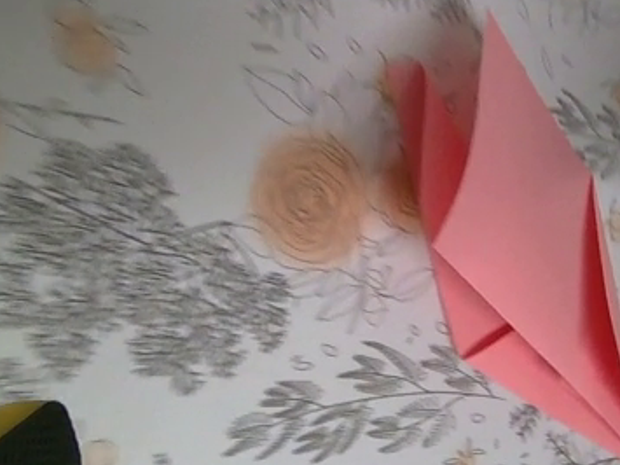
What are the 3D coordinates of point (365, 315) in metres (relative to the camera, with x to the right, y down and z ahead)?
(0.018, 0.027, 0.223)

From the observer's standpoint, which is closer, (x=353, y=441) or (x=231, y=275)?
(x=231, y=275)

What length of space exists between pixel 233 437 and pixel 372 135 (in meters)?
0.103

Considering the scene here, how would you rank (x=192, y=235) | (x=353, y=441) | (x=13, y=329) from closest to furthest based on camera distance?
(x=13, y=329) → (x=192, y=235) → (x=353, y=441)

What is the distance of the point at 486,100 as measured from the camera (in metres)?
0.210

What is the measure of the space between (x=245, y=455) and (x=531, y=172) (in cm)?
12.9

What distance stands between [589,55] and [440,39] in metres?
0.092

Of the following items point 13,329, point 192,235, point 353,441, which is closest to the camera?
point 13,329

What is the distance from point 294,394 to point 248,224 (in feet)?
0.172

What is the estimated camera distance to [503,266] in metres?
0.210

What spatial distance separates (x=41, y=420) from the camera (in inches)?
3.56

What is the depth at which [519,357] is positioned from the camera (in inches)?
9.62

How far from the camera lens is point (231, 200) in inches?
7.82

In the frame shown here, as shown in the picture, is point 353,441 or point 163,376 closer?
point 163,376

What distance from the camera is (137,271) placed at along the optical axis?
7.24 inches

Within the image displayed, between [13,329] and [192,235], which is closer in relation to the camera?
[13,329]

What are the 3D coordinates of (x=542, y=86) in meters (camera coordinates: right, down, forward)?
(0.097, -0.061, 0.273)

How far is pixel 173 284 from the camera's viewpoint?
189 millimetres

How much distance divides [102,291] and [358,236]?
0.268 feet

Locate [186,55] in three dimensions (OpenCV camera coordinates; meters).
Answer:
(-0.035, -0.050, 0.192)

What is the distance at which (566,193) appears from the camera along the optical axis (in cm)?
25.0

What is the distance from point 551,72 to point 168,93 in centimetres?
16.8

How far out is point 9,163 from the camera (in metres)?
0.168
